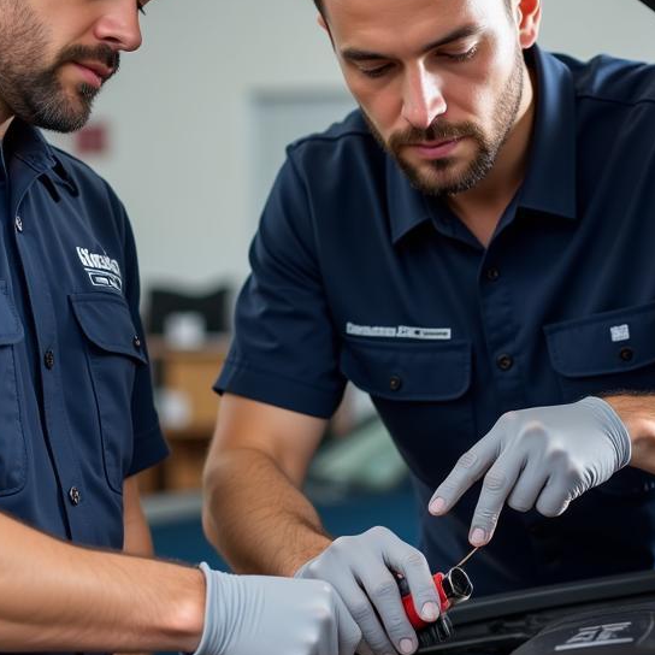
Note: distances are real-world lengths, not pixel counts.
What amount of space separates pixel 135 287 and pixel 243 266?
6.32m

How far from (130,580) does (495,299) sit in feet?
2.20

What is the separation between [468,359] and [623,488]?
24 centimetres

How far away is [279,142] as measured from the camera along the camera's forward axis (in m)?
8.03

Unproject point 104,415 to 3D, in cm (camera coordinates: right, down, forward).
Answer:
(-24, 9, 151)

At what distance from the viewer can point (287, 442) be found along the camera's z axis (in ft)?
5.88

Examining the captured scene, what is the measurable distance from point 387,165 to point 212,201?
6.32 metres

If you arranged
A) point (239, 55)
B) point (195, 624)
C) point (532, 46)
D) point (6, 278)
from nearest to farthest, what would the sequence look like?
point (195, 624)
point (6, 278)
point (532, 46)
point (239, 55)

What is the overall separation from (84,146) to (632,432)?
700 centimetres

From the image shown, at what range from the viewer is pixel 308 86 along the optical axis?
26.0 ft

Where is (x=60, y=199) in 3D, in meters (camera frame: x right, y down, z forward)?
(-0.30, -0.14, 1.60)

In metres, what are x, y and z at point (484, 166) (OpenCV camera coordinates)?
(0.17, -0.18, 1.56)

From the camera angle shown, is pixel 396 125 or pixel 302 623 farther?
pixel 396 125

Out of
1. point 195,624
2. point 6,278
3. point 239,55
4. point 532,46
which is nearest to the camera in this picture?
point 195,624

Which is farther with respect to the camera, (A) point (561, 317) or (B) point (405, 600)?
(A) point (561, 317)

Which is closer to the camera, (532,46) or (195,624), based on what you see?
(195,624)

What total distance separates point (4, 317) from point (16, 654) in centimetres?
32

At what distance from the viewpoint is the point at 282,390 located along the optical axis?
1782mm

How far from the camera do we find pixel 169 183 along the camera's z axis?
26.4ft

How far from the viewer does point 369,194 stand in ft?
5.80

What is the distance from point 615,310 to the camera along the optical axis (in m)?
1.63

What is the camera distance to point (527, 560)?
166 centimetres

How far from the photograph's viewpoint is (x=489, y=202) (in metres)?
1.71
